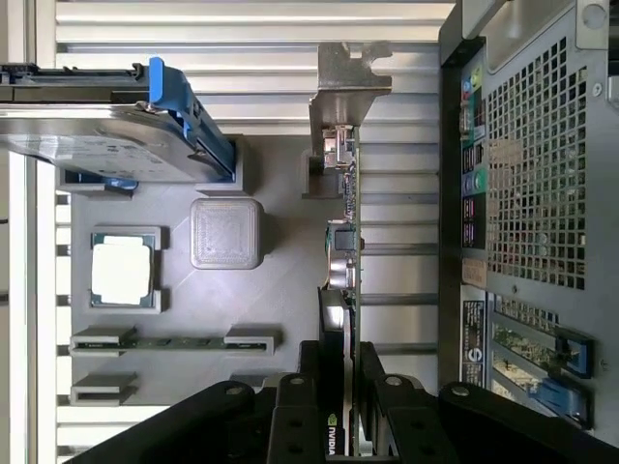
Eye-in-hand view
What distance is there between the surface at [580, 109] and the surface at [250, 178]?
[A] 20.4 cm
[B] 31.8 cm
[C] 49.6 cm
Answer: A
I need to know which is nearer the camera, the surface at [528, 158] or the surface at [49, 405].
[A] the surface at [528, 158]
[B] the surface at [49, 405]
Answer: A
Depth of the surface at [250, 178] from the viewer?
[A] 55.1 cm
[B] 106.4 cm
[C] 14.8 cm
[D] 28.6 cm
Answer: D
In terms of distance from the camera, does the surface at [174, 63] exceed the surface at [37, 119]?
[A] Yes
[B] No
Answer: A
